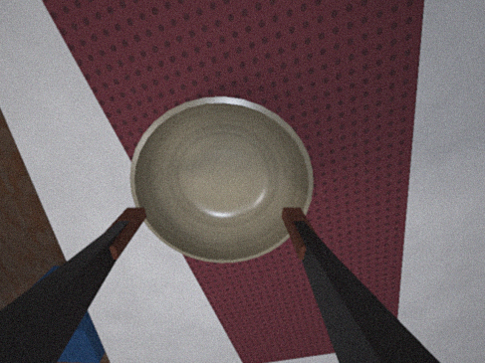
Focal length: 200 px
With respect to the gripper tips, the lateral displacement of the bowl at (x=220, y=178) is 2 mm to the right.
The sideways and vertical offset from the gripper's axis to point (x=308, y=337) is 116 mm to the right and 234 mm down.
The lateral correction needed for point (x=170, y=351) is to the left.
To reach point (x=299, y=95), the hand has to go right.
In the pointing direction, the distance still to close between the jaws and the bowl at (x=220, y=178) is 51 mm.
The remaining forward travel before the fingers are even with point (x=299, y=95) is 54 mm.
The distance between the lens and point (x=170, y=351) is 289 mm.
